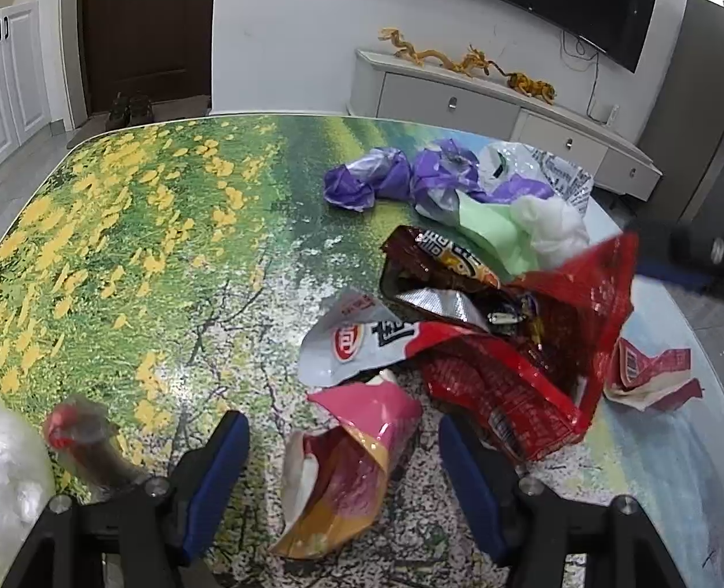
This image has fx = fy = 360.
pixel (185,493) depth (from camera): 0.07 m
pixel of the flower-print table: (130,256)
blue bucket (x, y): not in frame
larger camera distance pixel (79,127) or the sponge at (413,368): sponge not found
depth at the large red snack bag at (541,349): 0.13 m
viewer distance to pixel (396,442): 0.10 m
